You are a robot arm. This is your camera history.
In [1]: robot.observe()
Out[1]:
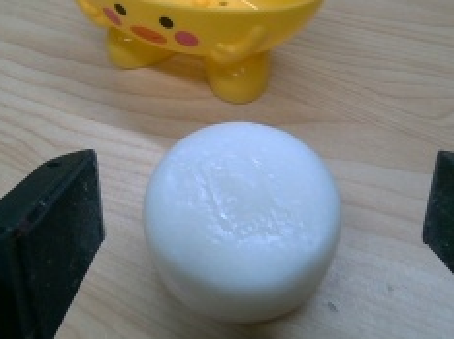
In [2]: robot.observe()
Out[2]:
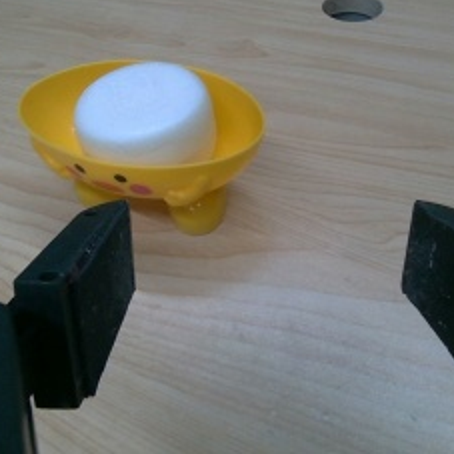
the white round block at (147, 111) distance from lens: 7.6 in
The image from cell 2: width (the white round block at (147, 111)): 2.5 in
